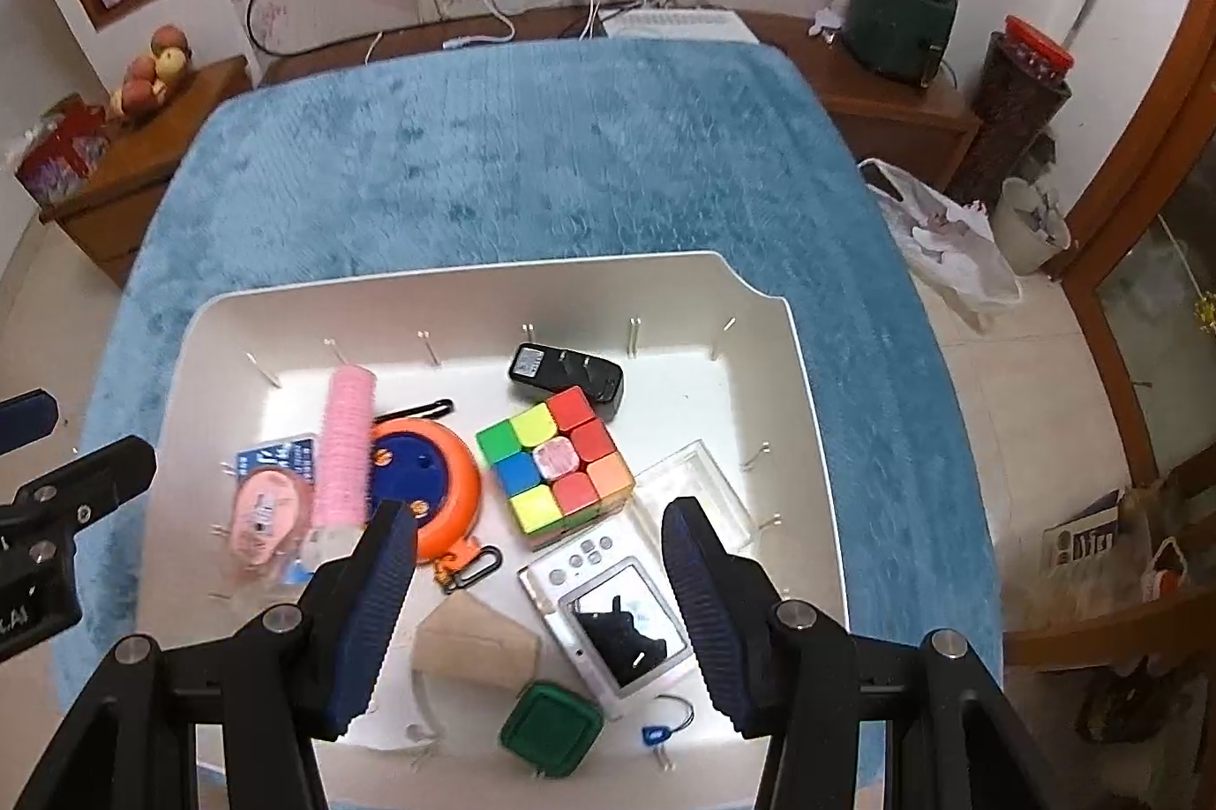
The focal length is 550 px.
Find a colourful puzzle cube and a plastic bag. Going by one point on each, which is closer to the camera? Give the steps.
Colourful puzzle cube: at (559, 468), depth ≈ 23.7 cm
Plastic bag: at (947, 245), depth ≈ 106.6 cm
Depths: 23.7 < 106.6
Closer to the camera: colourful puzzle cube
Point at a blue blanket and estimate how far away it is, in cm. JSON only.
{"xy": [544, 150], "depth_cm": 41.2}
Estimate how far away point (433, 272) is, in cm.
25.3
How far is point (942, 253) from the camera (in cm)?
107.7
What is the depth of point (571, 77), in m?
0.461
